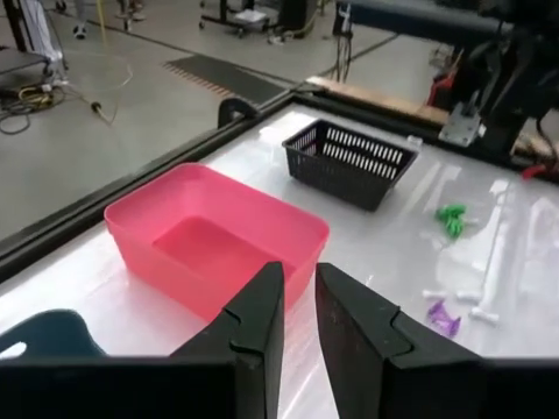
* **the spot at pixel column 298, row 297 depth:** 36.6 cm
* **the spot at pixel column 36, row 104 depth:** 252.5 cm
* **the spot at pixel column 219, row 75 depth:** 324.1 cm
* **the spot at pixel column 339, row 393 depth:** 8.4 cm
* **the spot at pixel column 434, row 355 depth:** 5.9 cm
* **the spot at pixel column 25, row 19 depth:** 280.2 cm
